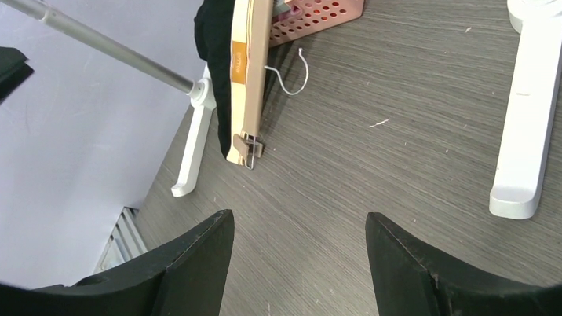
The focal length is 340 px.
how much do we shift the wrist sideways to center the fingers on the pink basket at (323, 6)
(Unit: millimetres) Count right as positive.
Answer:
+28
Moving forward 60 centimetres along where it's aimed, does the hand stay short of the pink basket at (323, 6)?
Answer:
No
